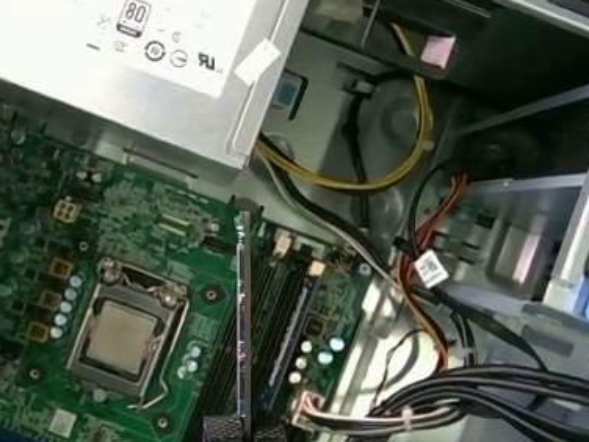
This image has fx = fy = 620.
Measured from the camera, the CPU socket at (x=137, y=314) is 335mm away.
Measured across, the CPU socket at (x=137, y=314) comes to 49mm.
